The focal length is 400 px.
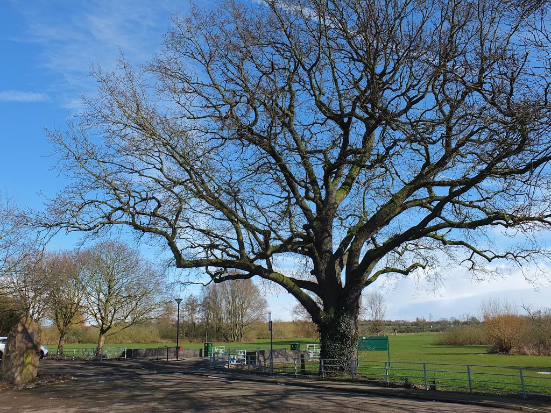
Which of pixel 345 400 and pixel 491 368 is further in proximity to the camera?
pixel 491 368

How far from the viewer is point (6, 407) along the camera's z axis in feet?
34.8

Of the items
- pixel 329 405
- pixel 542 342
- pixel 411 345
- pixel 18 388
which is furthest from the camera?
pixel 411 345

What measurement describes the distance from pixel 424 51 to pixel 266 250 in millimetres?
9515

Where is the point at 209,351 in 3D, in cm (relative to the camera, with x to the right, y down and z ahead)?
(-568, 1244, 3403)

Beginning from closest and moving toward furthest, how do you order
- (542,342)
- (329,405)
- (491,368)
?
(329,405) < (491,368) < (542,342)

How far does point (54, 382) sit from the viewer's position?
51.0ft

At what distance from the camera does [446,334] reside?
53000 millimetres

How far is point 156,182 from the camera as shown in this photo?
1709 cm

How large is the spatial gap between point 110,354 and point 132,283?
258 inches

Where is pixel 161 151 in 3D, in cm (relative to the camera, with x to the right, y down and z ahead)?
(-472, -226, 1650)

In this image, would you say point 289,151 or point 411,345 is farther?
point 411,345

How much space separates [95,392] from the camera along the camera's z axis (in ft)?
42.7

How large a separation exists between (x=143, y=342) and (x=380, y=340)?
1931 inches

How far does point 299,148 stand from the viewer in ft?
59.6

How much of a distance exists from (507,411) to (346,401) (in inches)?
163

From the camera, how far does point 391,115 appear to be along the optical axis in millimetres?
12664

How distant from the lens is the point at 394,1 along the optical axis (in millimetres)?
11953

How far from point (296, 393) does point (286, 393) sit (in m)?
0.36

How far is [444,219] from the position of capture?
1720 centimetres

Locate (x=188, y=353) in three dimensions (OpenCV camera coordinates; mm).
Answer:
(-7733, 13016, 35219)

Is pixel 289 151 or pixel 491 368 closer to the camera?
pixel 289 151

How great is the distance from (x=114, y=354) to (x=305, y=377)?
2536 centimetres
